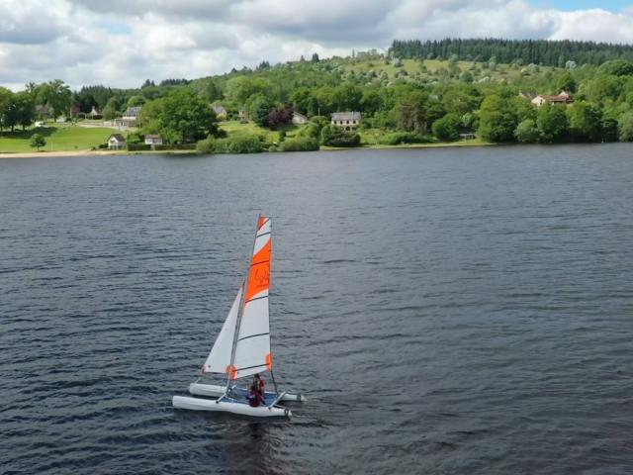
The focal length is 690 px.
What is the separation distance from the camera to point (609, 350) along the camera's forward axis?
1861 inches

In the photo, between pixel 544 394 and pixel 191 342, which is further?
pixel 191 342

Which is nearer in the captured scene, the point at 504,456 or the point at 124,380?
the point at 504,456

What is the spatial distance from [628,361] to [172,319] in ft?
112

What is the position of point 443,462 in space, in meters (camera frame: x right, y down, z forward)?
(6.38, 11.29, 34.47)

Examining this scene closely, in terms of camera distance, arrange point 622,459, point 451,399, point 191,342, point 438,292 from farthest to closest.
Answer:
point 438,292 → point 191,342 → point 451,399 → point 622,459

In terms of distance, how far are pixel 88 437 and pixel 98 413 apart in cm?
281

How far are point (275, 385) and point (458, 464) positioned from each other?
1130 cm

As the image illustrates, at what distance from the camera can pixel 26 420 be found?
130 feet

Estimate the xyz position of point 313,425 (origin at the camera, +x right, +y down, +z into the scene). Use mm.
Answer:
(-194, 10507, 38500)

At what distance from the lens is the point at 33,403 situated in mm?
41562

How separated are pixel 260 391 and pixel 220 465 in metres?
5.88

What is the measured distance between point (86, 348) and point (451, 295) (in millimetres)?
30540

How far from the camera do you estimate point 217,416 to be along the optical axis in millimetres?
40188

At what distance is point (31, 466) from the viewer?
34844mm

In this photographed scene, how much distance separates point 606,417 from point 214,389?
22773 millimetres

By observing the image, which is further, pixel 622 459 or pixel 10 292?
pixel 10 292

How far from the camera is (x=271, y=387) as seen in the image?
43.5m

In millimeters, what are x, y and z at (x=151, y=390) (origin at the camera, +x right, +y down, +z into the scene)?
(-10318, 9575, 43031)

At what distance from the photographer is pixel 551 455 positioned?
34.9 metres

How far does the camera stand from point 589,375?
43.7m

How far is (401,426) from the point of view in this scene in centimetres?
3809

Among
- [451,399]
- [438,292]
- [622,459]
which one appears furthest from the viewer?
[438,292]
